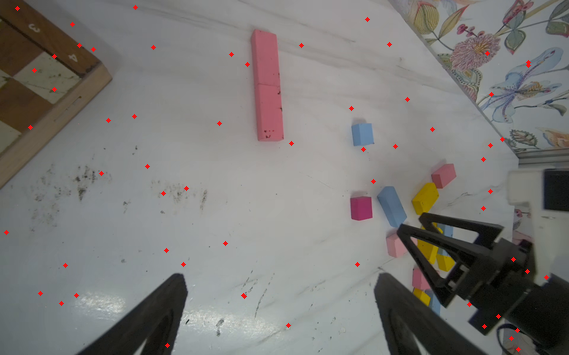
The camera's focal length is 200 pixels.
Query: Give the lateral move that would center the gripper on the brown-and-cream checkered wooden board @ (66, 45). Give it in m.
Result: Looks like 0.16m left.
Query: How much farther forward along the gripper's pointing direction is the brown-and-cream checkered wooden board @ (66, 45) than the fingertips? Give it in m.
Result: That'd be 0.11m.
